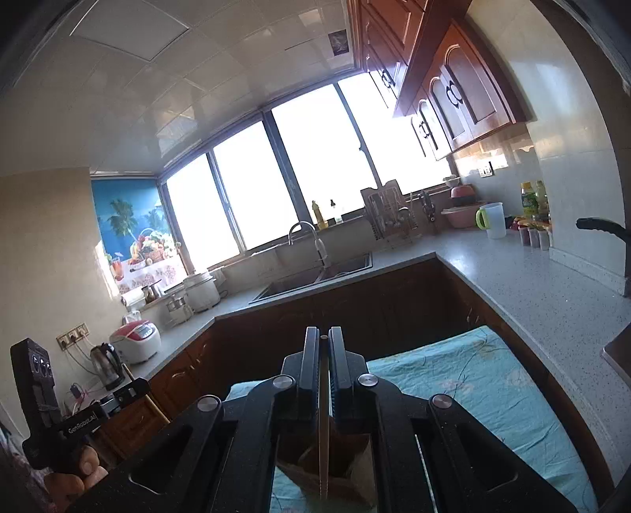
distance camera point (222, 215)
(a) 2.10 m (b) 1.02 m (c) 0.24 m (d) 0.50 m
(a)

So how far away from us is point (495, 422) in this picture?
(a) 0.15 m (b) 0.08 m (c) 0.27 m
(c)

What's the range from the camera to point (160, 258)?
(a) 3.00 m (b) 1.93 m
(b)

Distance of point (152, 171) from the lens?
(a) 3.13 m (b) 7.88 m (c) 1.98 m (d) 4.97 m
(c)

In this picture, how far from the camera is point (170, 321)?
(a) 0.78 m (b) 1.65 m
(b)

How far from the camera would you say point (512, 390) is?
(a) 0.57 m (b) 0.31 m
(b)

